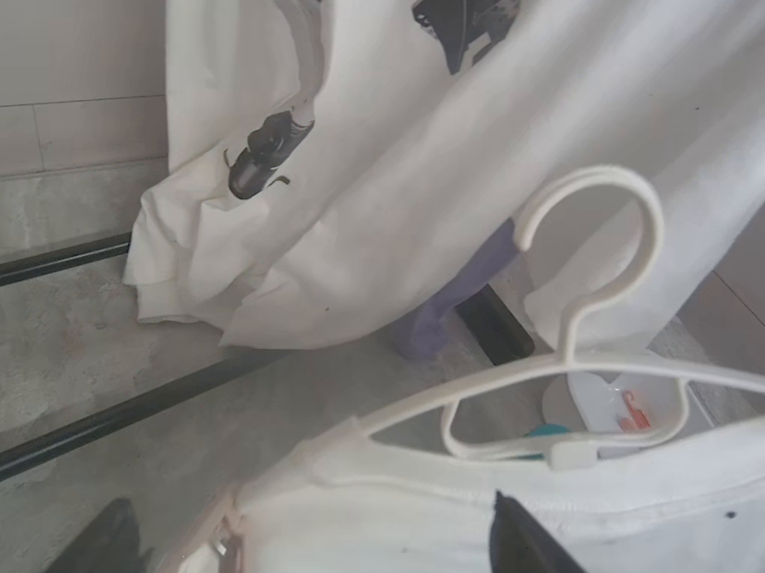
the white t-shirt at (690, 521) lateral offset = 15.5 centimeters right
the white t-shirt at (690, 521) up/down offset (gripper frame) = 10.7 centimeters down
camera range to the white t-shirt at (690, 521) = 20.7 centimeters
